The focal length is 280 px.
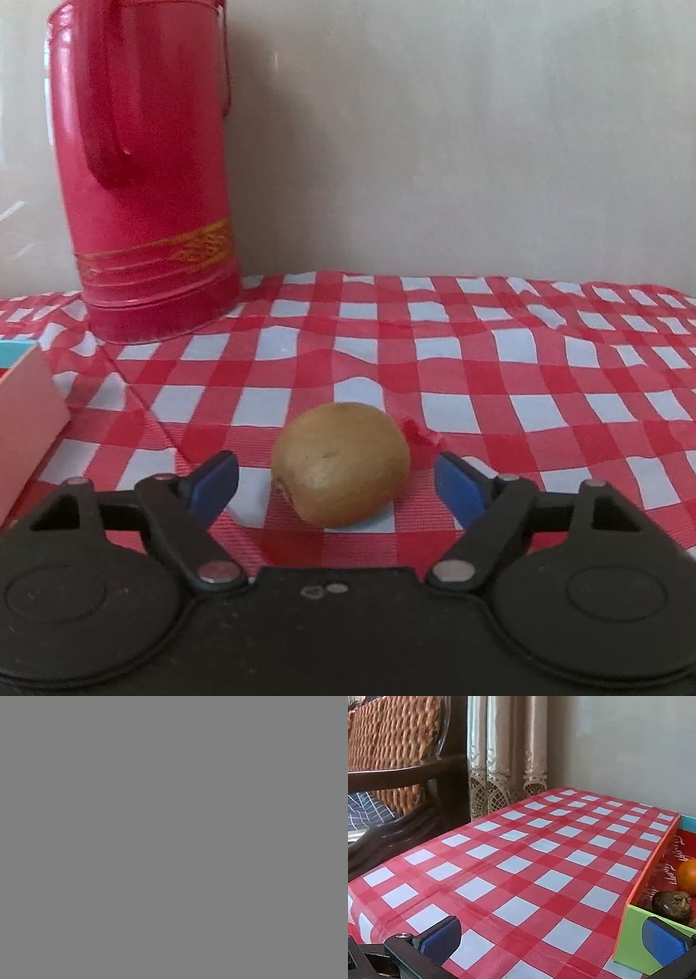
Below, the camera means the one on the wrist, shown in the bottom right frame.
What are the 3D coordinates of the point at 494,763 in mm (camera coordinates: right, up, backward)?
(-68, 175, -639)

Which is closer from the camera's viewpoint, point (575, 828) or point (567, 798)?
point (575, 828)

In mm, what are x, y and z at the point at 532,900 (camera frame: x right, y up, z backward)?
(9, -62, -266)

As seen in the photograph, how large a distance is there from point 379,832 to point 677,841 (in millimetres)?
688

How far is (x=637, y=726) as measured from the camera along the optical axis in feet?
1.81

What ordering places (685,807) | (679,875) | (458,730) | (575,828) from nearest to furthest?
(679,875) → (575,828) → (685,807) → (458,730)

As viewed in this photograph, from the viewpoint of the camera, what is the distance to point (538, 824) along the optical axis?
0.45 meters

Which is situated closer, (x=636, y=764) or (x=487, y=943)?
(x=487, y=943)

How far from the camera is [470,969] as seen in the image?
0.19 m

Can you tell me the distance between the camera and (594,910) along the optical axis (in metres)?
0.25

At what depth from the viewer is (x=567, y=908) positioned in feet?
0.83

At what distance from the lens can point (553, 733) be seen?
0.70 metres

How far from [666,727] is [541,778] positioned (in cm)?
32.9

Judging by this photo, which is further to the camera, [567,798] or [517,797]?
[517,797]

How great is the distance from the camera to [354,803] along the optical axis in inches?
36.48

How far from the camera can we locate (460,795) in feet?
2.52

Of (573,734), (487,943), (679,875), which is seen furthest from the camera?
(573,734)

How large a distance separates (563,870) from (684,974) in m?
0.25

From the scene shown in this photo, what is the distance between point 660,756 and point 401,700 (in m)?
0.88

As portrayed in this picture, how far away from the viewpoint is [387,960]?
3.25 inches

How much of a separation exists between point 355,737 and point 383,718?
363 millimetres

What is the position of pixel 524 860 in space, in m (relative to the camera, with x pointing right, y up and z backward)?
(0.003, -0.028, -0.337)

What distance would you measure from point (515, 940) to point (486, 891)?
0.08 meters
